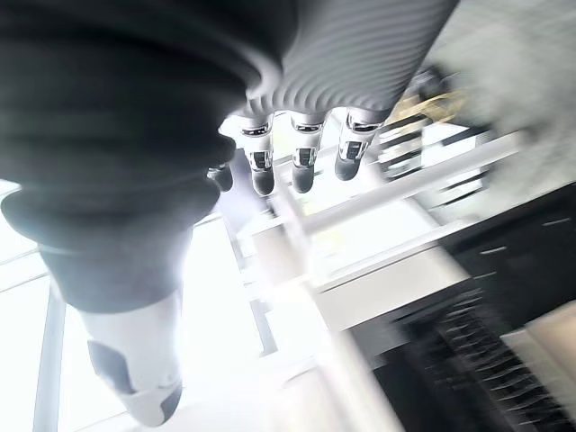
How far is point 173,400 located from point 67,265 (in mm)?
55

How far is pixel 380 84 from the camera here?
7.6 cm

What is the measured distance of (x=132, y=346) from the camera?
0.215 feet

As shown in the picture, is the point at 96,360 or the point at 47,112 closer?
the point at 47,112

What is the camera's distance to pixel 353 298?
621 mm

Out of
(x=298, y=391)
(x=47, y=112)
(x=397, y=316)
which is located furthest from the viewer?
(x=298, y=391)

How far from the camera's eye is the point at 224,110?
53 mm

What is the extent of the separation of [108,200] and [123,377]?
4.7 cm

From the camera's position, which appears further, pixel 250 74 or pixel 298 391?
pixel 298 391

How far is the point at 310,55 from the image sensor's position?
6.5 centimetres

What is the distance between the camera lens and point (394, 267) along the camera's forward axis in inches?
25.43

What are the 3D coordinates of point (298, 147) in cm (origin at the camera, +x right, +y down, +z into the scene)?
(1.4, -4.8, 16.4)

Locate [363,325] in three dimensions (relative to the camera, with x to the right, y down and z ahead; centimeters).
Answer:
(18.3, 19.5, 58.5)

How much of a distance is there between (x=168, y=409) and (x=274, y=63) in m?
0.097

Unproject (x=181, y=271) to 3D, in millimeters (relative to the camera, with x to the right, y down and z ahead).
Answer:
(-21, 9, 63)

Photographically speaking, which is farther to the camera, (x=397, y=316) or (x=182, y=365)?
(x=397, y=316)

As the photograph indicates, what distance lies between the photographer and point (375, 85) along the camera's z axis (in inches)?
2.99

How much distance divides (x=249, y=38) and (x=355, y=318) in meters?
0.611

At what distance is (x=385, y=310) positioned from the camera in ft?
1.945

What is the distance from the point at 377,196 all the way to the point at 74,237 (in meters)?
0.670

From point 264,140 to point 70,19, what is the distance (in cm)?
10.6

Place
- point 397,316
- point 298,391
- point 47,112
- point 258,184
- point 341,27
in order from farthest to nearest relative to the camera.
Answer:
point 298,391 > point 397,316 > point 258,184 > point 341,27 > point 47,112

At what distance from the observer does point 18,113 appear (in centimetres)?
3.6
